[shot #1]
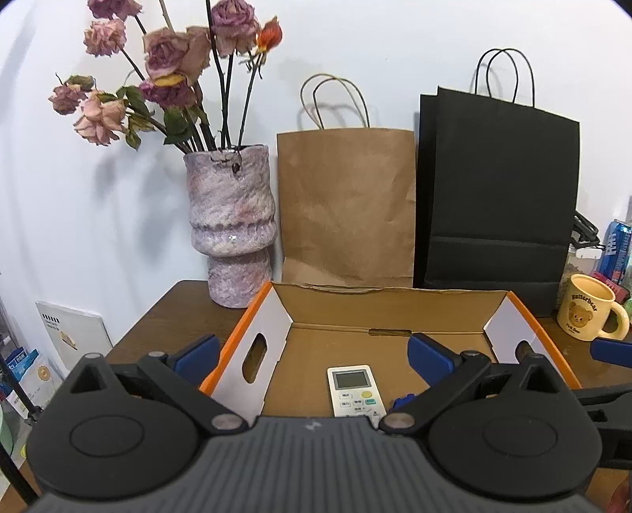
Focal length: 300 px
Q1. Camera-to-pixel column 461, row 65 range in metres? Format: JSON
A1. {"answer_m": 0.356}

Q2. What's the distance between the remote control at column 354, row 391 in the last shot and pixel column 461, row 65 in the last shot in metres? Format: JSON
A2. {"answer_m": 0.499}

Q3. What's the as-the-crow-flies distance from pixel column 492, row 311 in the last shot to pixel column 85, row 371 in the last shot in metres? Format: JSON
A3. {"answer_m": 0.426}

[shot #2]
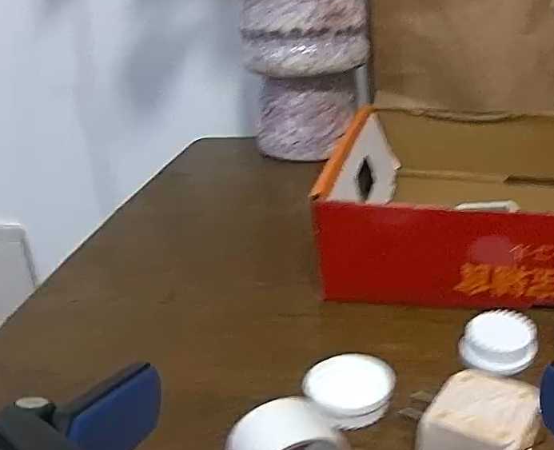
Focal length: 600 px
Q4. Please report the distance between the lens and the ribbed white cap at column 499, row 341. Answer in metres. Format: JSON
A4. {"answer_m": 0.299}

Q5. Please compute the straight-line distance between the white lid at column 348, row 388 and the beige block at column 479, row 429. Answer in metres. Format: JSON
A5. {"answer_m": 0.073}

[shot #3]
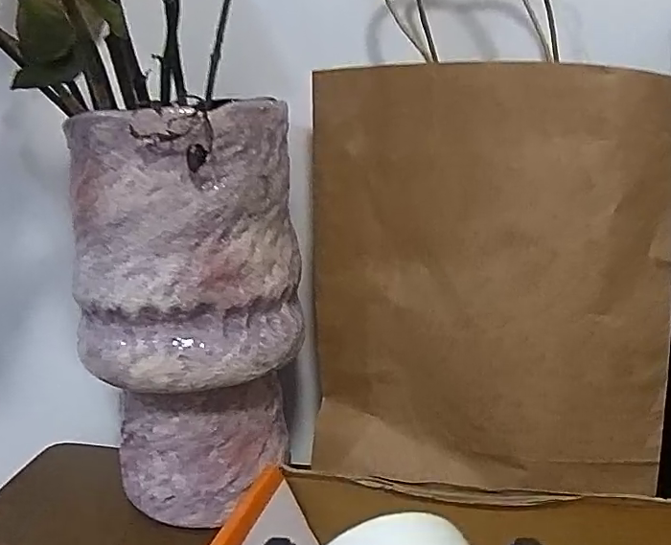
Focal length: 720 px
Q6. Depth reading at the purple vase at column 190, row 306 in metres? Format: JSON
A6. {"answer_m": 0.354}

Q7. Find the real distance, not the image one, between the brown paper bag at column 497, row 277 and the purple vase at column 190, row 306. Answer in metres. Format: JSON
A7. {"answer_m": 0.160}

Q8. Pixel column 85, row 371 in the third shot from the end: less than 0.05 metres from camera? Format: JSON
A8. {"answer": false}

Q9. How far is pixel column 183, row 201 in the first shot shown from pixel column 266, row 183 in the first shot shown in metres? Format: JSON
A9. {"answer_m": 0.210}

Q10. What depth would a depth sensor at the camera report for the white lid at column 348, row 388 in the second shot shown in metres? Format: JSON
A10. {"answer_m": 0.277}

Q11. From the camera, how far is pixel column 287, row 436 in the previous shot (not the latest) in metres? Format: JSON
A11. {"answer_m": 0.217}

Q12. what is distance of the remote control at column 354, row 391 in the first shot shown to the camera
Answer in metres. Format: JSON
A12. {"answer_m": 0.271}

